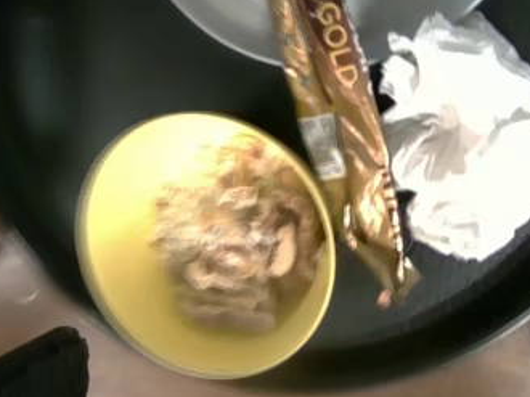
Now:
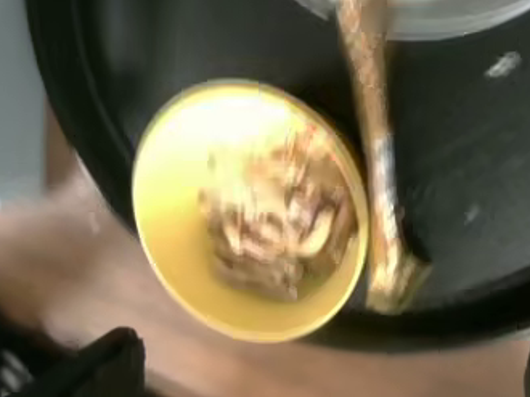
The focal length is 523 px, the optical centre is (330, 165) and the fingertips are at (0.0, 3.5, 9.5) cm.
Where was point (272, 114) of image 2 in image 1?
[218, 135]
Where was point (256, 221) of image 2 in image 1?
[216, 248]
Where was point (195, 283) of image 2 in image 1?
[160, 327]
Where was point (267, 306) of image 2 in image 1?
[239, 340]
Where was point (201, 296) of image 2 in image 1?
[168, 339]
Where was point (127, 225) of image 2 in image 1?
[72, 292]
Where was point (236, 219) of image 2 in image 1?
[195, 250]
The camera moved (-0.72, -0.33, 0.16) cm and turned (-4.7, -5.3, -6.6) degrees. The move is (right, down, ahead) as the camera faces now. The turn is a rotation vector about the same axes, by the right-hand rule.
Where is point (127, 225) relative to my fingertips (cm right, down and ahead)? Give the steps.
Match in image 1: (72, 292)
Lens distortion: small, but the shift is too small to rely on once the turn is undone
Depth ≈ 30.2 cm
Right of the camera = (x - centre x) × depth / focal length = (127 - 330) × 30.2 / 523 = -11.7 cm
Down from the camera = (y - centre y) × depth / focal length = (225 - 165) × 30.2 / 523 = 3.5 cm
From the fingertips = (right, down, depth) - fingertips = (-11.7, 3.5, 30.2) - (0.0, 3.5, 9.5) = (-11.7, 0.0, 20.7) cm
Between the fingers? no
